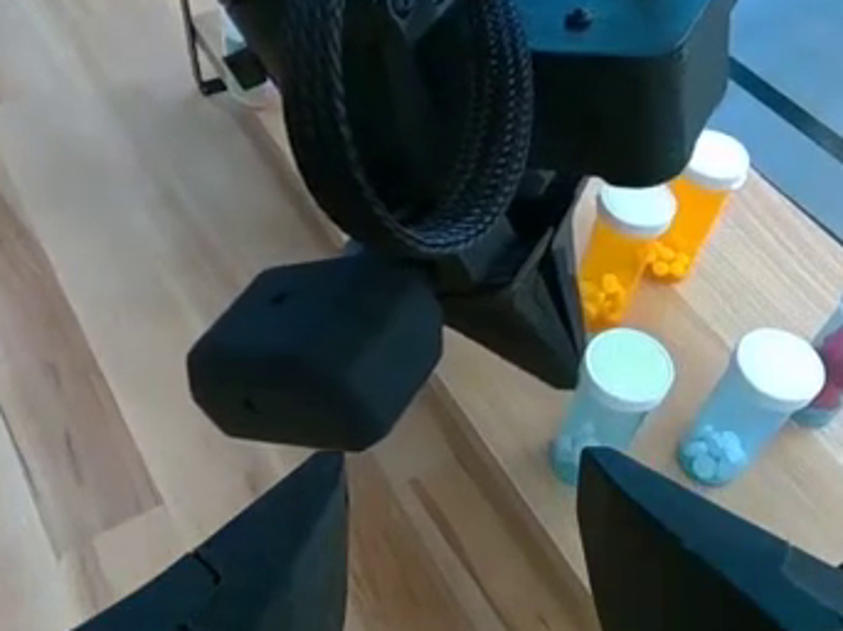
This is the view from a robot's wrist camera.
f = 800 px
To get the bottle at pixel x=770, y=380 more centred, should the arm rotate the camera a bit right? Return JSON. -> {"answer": "yes"}
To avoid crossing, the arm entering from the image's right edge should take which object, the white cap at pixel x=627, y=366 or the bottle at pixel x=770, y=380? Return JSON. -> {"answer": "the bottle"}
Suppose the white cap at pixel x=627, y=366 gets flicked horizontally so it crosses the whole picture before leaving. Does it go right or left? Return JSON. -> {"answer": "left"}
